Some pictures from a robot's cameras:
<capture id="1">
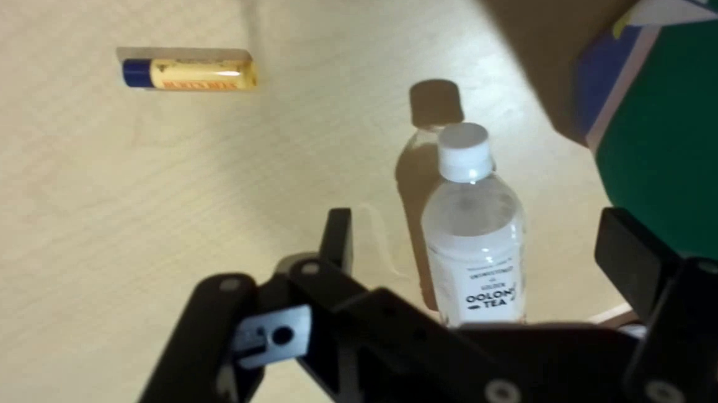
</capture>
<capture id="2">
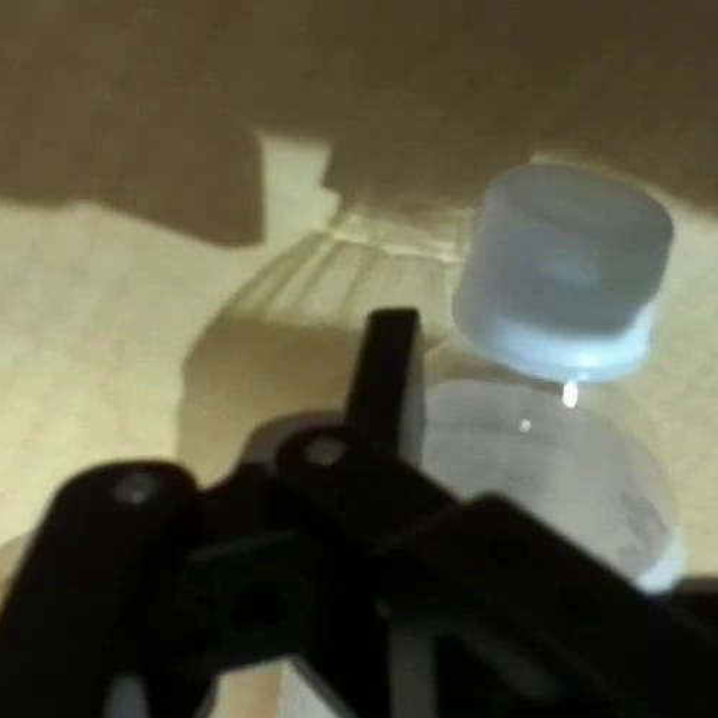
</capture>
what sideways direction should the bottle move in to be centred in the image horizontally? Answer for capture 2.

left

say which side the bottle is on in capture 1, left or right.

right

